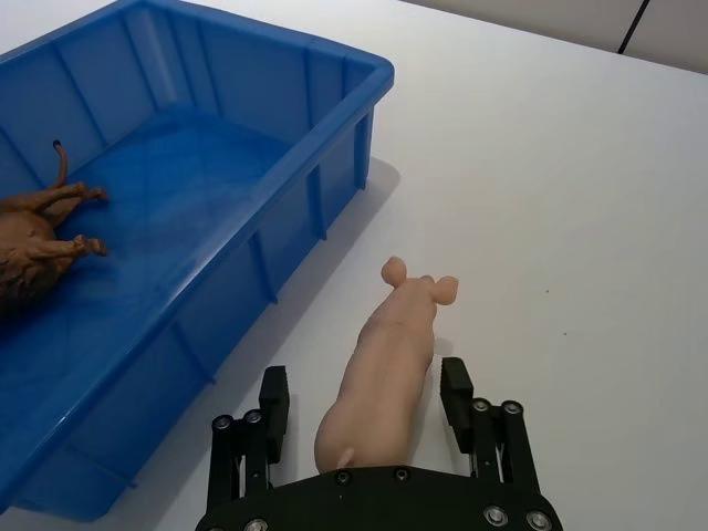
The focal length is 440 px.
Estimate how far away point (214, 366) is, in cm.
19.0
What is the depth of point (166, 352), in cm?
15.0
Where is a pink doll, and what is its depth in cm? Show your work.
Pixel: (387, 343)
Opposite edges: (349, 361), (423, 387)
Span in pixels = √((423 - 349)² + (387 - 361)²) = 78 px
Physical span ≈ 2.7 cm
Depth = focal length · physical span / span in pixels = 440 · 2.7 / 78 = 15.2 cm
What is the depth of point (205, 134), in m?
0.293
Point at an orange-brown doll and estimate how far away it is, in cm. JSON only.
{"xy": [32, 254], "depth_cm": 19.0}
